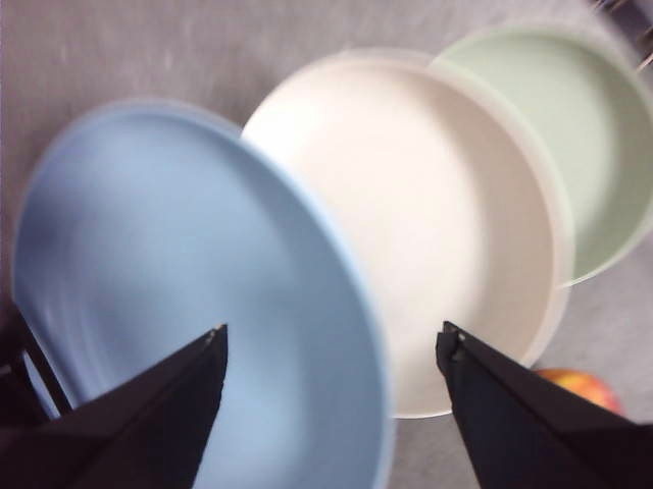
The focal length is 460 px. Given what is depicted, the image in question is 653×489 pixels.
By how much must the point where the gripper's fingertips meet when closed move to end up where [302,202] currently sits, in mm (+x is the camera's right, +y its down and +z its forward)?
(-11, -42, 30)

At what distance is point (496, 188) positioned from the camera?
0.763ft

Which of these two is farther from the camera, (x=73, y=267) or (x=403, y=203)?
(x=403, y=203)

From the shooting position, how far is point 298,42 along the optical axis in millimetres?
451

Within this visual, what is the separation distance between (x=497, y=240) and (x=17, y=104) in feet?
1.056

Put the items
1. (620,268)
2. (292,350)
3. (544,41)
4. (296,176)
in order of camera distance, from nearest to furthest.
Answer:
(292,350) < (296,176) < (544,41) < (620,268)

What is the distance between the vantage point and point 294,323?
7.58 inches

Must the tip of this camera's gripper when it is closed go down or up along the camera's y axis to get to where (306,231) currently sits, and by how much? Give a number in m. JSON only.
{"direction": "up", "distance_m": 0.032}

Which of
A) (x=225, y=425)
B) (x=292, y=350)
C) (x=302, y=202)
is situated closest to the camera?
(x=302, y=202)

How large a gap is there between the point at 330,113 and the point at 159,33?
212 millimetres

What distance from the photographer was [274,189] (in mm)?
174

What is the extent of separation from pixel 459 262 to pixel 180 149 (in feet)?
0.505

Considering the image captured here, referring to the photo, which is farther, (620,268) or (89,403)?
(620,268)

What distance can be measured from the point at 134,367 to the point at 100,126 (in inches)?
4.59

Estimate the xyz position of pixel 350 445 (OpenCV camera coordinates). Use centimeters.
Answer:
(0.6, 7.5, 17.2)

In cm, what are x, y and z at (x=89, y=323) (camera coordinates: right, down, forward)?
(-12.0, 3.9, 22.8)

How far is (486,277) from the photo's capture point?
24.4cm

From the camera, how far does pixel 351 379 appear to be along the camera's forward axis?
17.2cm

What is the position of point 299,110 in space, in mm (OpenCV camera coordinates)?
(-20, -79, 270)

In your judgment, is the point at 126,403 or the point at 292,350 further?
the point at 292,350

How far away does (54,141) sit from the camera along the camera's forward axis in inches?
12.39

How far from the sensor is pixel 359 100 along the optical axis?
259 millimetres

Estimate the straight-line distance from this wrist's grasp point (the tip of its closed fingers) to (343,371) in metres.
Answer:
0.048

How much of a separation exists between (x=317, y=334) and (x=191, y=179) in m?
0.084

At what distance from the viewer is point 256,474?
0.206 meters

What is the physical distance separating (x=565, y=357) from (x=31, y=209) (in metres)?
0.434

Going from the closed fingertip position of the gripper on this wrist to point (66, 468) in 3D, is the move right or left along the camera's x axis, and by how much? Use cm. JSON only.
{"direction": "left", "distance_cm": 3.7}
